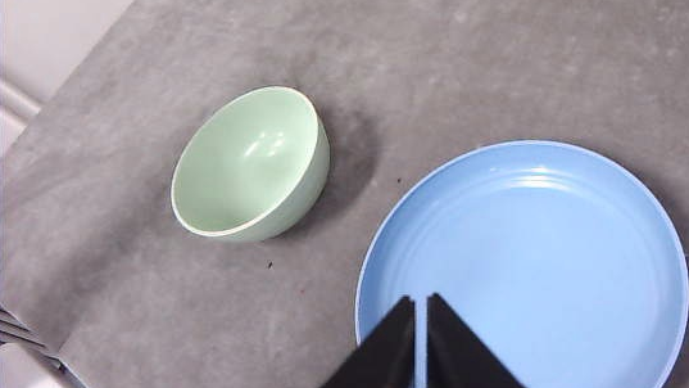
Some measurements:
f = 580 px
Let me know the depth of the plate.
0.368 m

Let me know the depth of the bowl.
0.509 m

How wide does the bowl measure?
0.128 m

